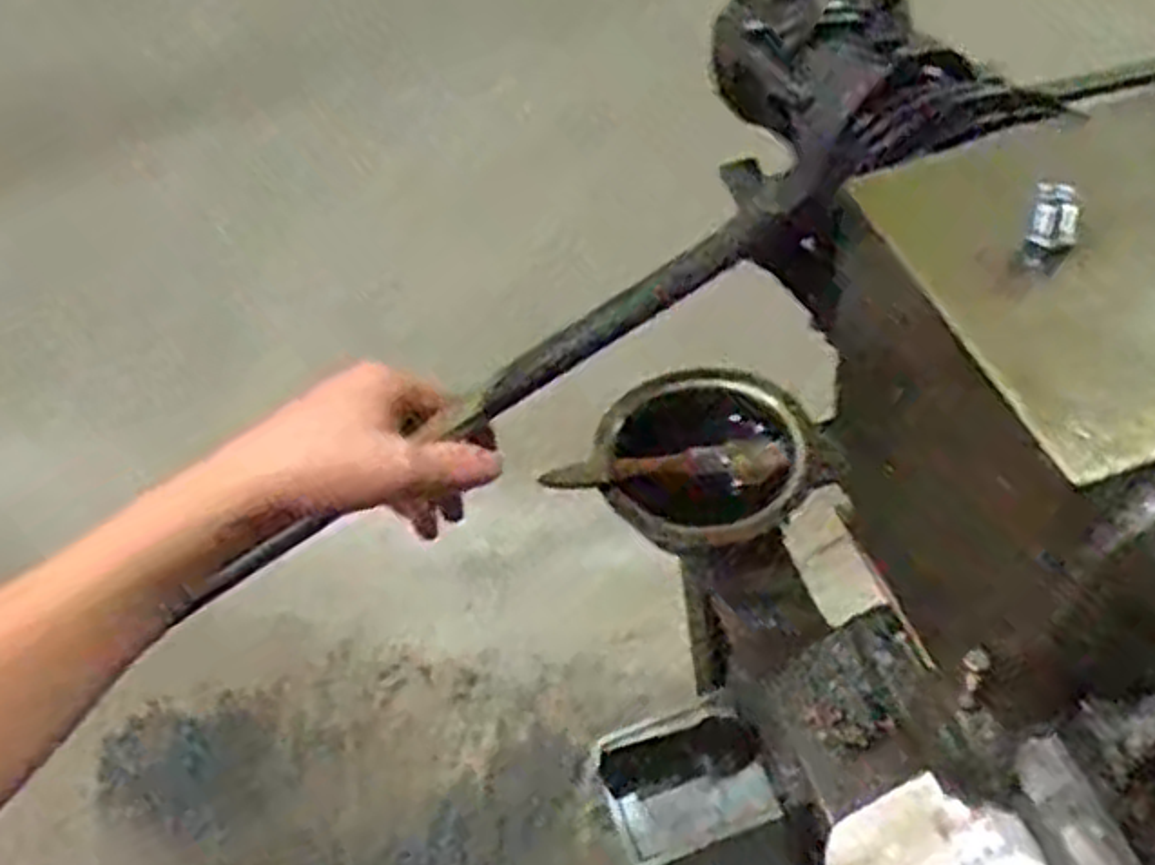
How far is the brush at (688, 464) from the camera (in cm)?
72.4
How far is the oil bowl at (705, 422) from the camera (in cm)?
72.3
